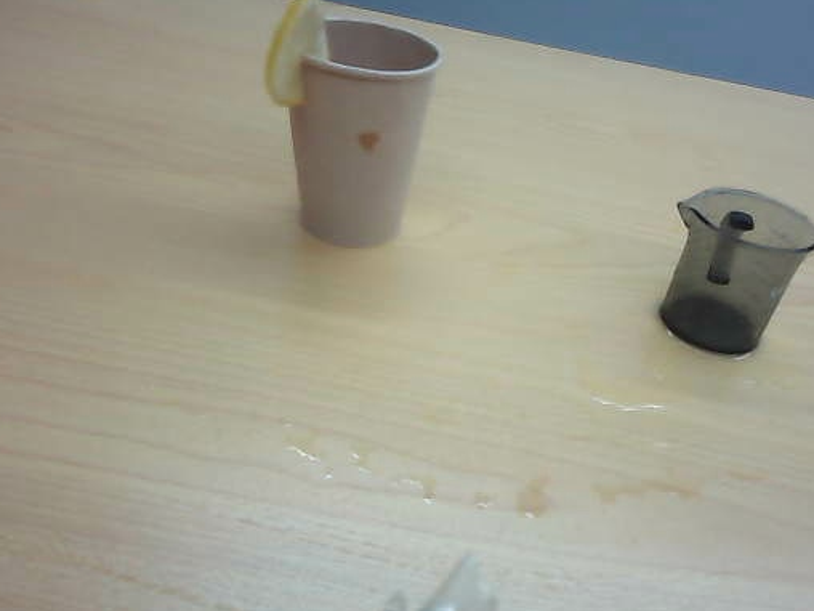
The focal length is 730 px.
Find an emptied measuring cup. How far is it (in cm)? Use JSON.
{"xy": [747, 242], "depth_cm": 31.6}
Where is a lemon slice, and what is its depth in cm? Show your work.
Location: (298, 37)
Edge pixels: (272, 97), (320, 6)
Apparent span = √((320 − 272)² + (97 − 6)²) = 103 px
Real span ≈ 4.3 cm
Distance from the camera = focal length × real span / apparent span = 730 × 4.3 / 103 = 30.5 cm
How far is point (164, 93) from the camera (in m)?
0.49
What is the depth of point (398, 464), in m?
0.27
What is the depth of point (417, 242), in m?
0.39
